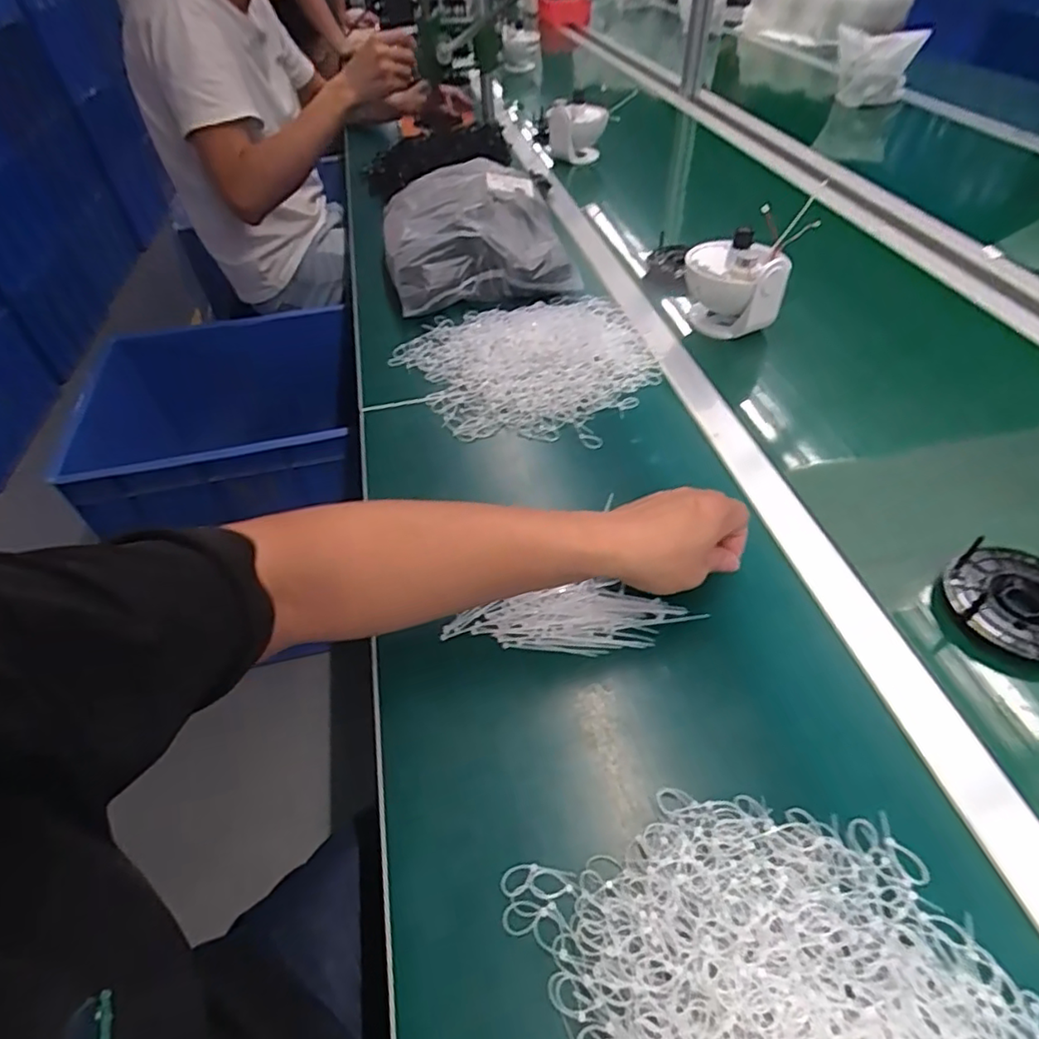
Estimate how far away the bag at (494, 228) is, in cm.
87.5
